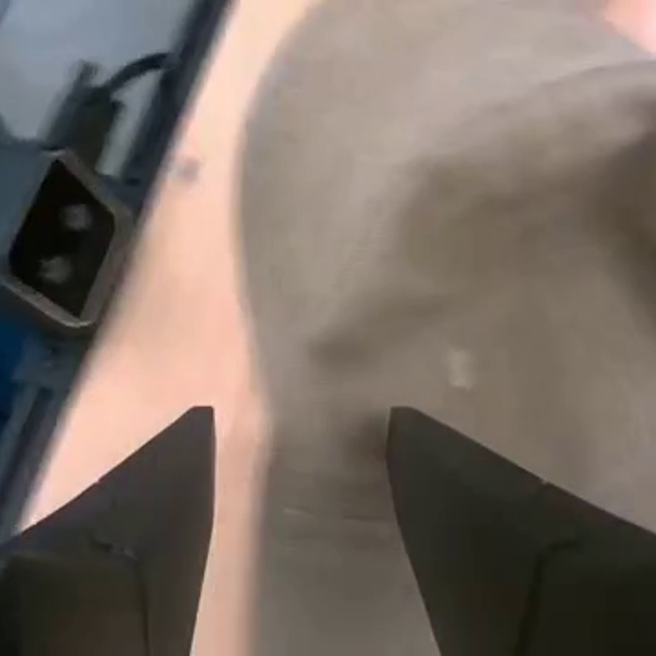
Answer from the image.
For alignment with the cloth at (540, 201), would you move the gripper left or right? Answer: Looks like right.
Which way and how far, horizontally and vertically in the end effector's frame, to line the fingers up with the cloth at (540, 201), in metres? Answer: It's 0.042 m to the right and 0.040 m up.
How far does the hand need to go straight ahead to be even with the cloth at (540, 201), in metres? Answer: The cloth at (540, 201): 0.013 m.
